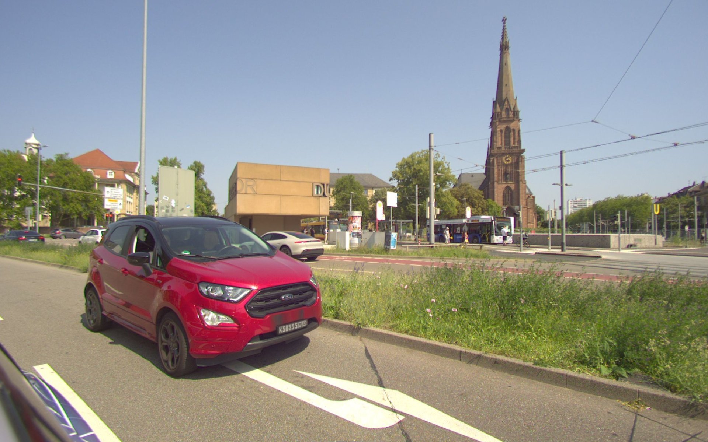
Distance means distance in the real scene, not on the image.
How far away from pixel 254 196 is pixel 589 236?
33.8 meters

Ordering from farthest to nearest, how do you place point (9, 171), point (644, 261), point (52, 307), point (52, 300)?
point (9, 171) → point (644, 261) → point (52, 300) → point (52, 307)

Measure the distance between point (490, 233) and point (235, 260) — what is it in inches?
1446

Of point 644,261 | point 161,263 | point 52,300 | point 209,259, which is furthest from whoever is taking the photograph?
point 644,261

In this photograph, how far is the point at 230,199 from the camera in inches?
1686

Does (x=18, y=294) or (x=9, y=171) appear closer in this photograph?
(x=18, y=294)

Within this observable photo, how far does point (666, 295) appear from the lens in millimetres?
5313

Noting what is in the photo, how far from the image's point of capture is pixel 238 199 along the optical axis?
3429cm

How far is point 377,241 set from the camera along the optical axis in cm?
2154

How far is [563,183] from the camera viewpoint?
26426mm

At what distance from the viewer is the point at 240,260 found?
13.6 feet

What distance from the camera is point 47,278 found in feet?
36.8

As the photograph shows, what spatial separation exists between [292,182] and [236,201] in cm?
561

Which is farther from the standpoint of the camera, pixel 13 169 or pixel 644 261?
pixel 13 169

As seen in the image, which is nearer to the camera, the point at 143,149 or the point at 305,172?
the point at 143,149

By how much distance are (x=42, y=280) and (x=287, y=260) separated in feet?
34.6

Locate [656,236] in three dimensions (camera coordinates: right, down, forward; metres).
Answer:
(31.96, 1.69, 38.11)

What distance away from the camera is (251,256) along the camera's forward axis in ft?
14.3

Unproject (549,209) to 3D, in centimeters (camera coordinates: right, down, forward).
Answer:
(1587, -77, 2908)

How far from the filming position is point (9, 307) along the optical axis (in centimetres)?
698

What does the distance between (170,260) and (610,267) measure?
18.0 metres

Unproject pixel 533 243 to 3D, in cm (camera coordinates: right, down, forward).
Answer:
(2211, 275, 4404)

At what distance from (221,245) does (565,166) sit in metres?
27.3
